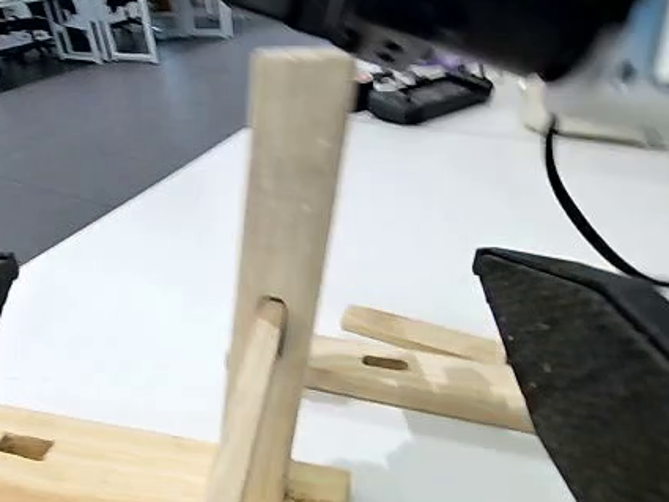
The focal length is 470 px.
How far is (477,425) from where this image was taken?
0.311 m

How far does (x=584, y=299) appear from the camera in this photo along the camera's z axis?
0.236 ft

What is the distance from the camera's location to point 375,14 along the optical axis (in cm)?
16.3

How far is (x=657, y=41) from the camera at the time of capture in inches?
6.37

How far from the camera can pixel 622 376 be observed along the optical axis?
0.065m

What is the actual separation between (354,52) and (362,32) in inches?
0.83

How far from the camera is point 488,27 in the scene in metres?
0.162

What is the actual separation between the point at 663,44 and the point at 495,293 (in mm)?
123

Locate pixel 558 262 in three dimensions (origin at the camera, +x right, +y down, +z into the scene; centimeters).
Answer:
(3.7, 0.2, 8.4)

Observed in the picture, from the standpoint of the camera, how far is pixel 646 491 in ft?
0.198

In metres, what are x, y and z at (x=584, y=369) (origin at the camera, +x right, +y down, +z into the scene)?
(0.035, 0.017, 0.072)

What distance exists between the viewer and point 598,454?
0.069m

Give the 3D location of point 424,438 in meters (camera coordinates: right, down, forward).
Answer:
(0.055, 0.117, 0.305)

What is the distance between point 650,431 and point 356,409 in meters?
0.277

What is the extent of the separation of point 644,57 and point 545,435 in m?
0.138

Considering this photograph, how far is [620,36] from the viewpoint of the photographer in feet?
0.541
